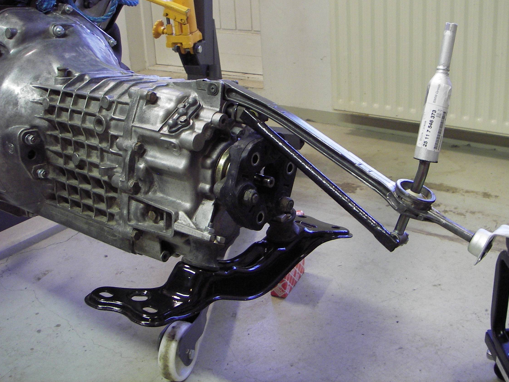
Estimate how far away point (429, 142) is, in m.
0.692
